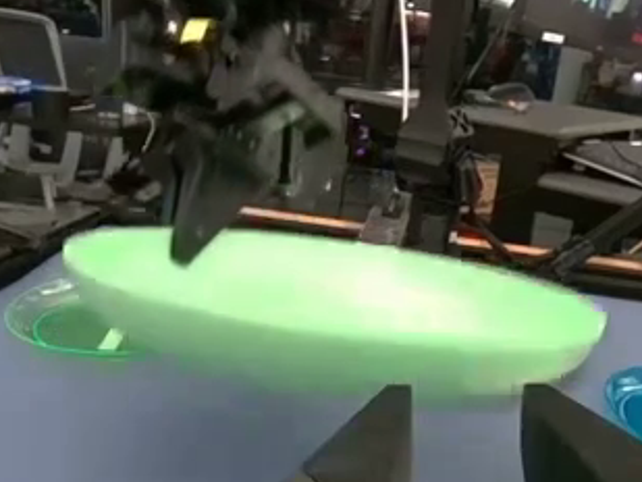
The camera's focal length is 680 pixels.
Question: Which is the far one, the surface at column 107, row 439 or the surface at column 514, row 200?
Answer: Of the surface at column 107, row 439 and the surface at column 514, row 200, the one farther from the camera is the surface at column 514, row 200.

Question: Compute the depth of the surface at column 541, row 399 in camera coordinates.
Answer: The distance between the lens and the surface at column 541, row 399 is 9.5 centimeters.

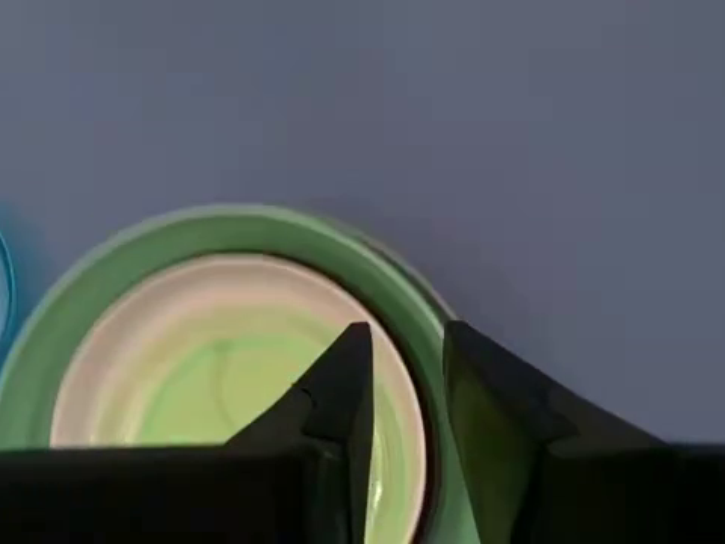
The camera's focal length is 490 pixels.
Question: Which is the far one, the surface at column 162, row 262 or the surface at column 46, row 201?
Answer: Of the surface at column 162, row 262 and the surface at column 46, row 201, the one farther from the camera is the surface at column 46, row 201.

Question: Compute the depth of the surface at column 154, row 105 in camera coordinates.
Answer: The distance between the lens and the surface at column 154, row 105 is 30.6 centimeters.

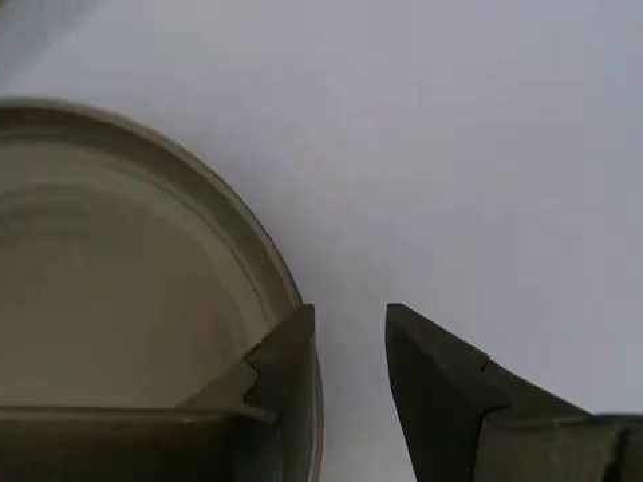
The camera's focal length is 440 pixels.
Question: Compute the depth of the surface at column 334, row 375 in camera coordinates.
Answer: The distance between the lens and the surface at column 334, row 375 is 15.9 centimeters.

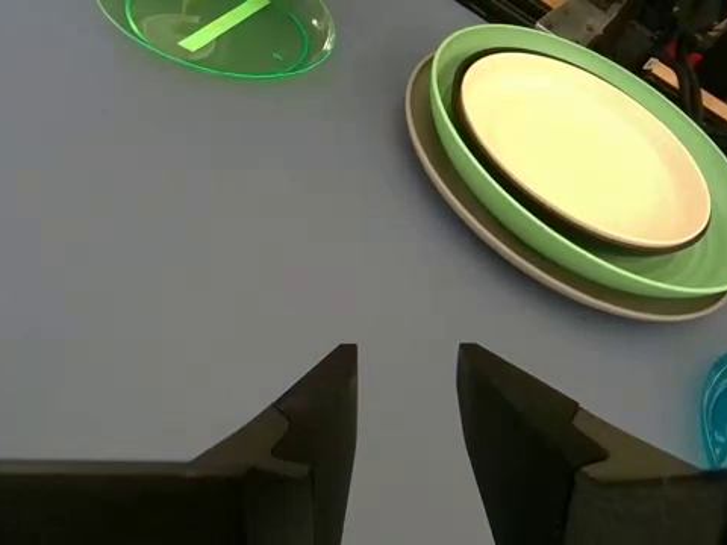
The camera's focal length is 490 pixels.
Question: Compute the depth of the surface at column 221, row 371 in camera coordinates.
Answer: The distance between the lens and the surface at column 221, row 371 is 20.2 centimeters.

